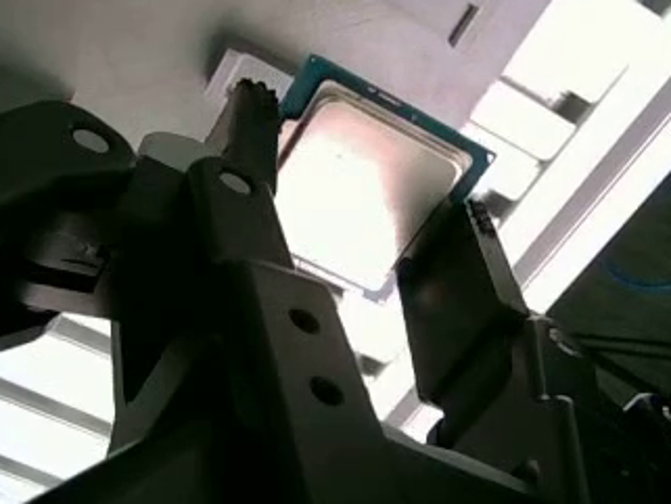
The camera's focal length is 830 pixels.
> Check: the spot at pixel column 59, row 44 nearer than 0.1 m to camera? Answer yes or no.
No
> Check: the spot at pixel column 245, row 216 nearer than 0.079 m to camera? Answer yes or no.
No
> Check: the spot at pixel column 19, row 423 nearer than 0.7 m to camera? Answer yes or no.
Yes
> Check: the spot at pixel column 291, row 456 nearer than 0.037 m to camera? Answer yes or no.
No
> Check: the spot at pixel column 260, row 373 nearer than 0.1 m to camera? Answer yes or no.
Yes
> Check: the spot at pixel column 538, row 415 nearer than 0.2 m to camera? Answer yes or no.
Yes
